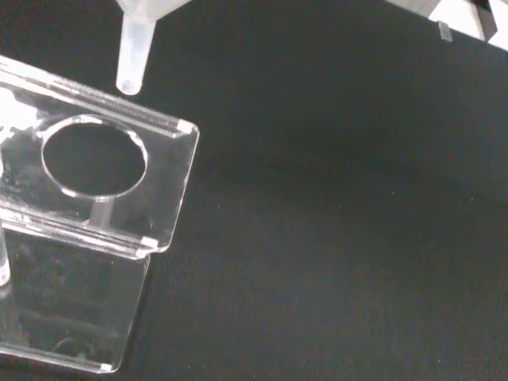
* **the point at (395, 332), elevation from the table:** 0.0 inches
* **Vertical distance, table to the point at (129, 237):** 7.0 inches
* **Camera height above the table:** 14.6 inches
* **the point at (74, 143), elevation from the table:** 0.0 inches
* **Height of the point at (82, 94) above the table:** 7.6 inches
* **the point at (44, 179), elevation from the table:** 7.1 inches
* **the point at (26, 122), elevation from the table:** 7.3 inches
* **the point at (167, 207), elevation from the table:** 7.1 inches
